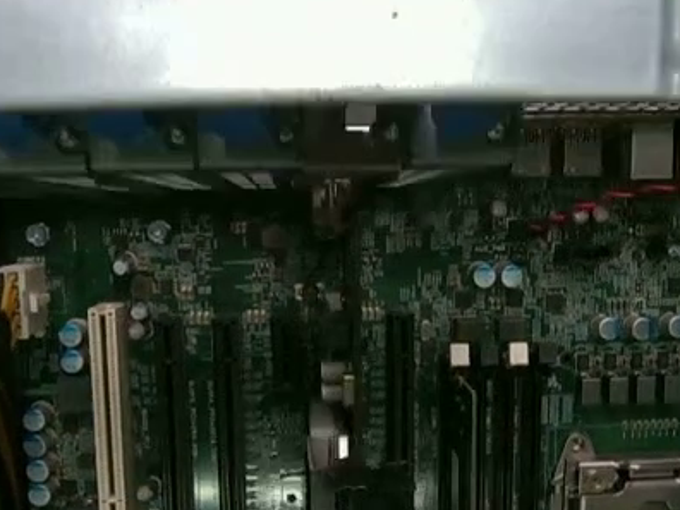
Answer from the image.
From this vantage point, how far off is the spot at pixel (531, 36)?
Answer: 92 mm
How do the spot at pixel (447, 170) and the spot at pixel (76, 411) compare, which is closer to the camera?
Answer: the spot at pixel (447, 170)
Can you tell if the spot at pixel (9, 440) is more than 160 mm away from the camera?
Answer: yes
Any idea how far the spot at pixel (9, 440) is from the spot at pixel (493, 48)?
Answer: 210 mm
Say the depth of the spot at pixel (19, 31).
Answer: 87 mm
